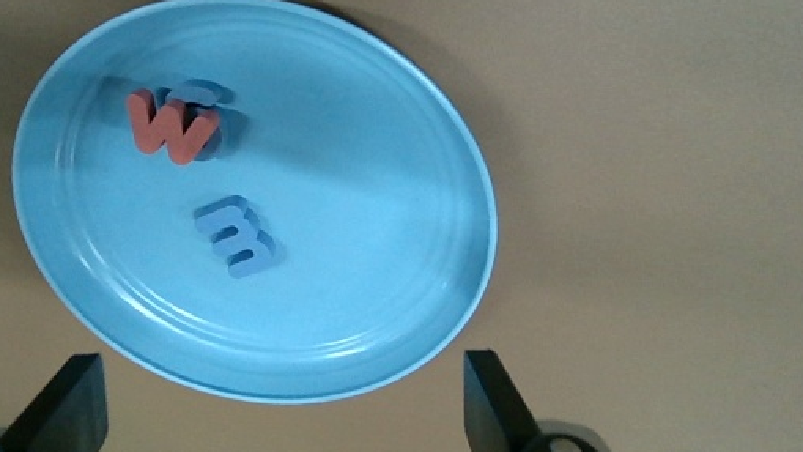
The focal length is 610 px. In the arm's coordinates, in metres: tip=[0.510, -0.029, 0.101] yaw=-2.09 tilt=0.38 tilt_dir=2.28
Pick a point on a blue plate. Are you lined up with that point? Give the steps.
Blue plate: at (356, 166)
Spot straight below the gripper: (328, 175)
Gap right in the image ≈ 0.011 m
Gap up in the image ≈ 0.004 m
Image right, in the arm's axes = (cos(yaw), sin(yaw)) = (cos(-2.09), sin(-2.09)) = (-0.496, -0.868)
Image up, in the arm's axes = (-sin(yaw), cos(yaw)) = (0.868, -0.496)
Move = gap right × image right + gap up × image up = 0.011 × (-0.496, -0.868) + 0.004 × (0.868, -0.496) = (-0.002, -0.012) m
Goal = tip + move = (0.510, -0.029) + (-0.002, -0.012) = (0.508, -0.041) m
Distance to move = √((-0.002)² + (-0.012)²) = 0.012 m
Lined up (within 0.02 m)? 0.012 < 0.02, so yes
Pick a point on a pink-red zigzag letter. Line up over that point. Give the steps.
Pink-red zigzag letter: at (159, 128)
Spot straight below the gripper: (328, 175)
Gap right in the image ≈ -0.063 m
Gap up in the image ≈ 0.025 m
Image right, in the arm's axes = (cos(yaw), sin(yaw)) = (cos(-2.09), sin(-2.09)) = (-0.496, -0.868)
Image up, in the arm's axes = (-sin(yaw), cos(yaw)) = (0.868, -0.496)
Move = gap right × image right + gap up × image up = -0.063 × (-0.496, -0.868) + 0.025 × (0.868, -0.496) = (0.053, 0.042) m
Goal = tip + move = (0.510, -0.029) + (0.053, 0.042) = (0.563, 0.013) m
Distance to move = √(0.053² + 0.042²) = 0.068 m
Lined up to begin with (within 0.02 m)? 0.068 ≥ 0.02, so no
